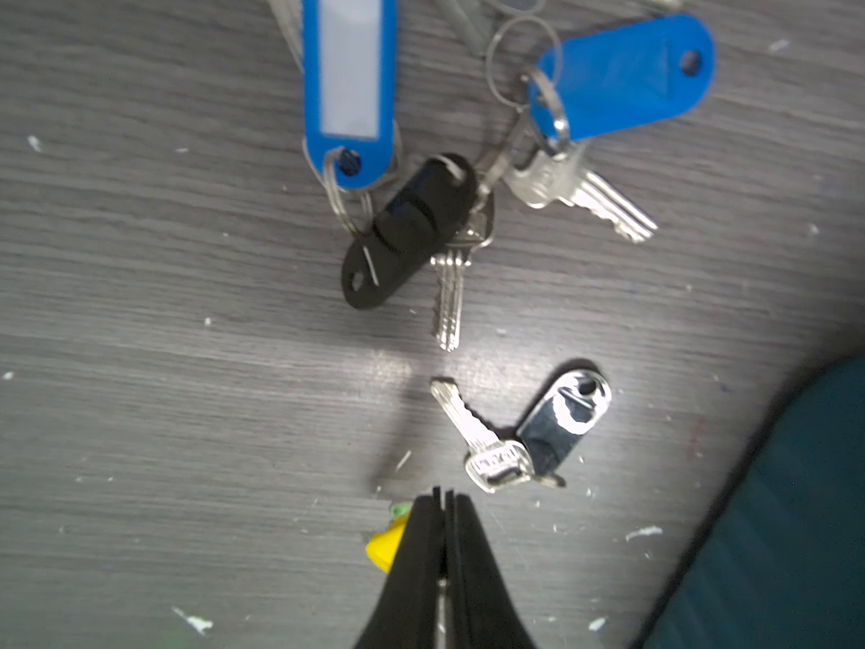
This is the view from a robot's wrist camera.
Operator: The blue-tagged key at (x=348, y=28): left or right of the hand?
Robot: left
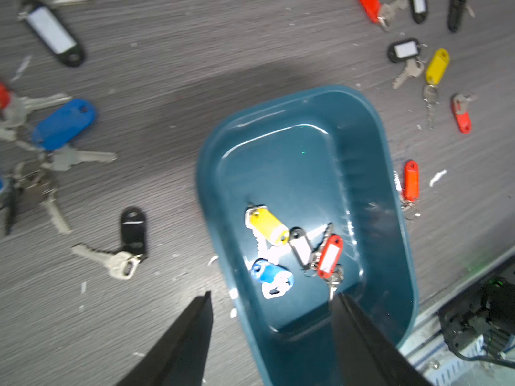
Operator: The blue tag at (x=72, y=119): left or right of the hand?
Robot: left
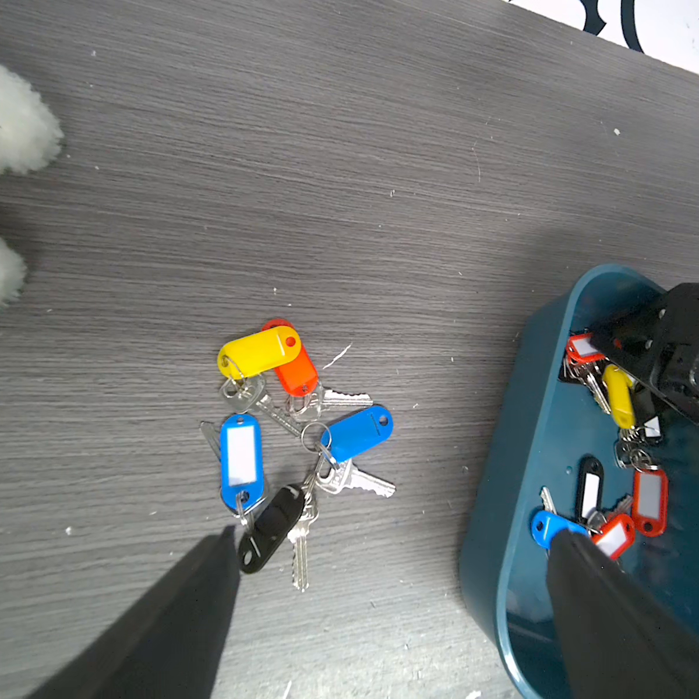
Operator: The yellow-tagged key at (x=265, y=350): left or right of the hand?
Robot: left
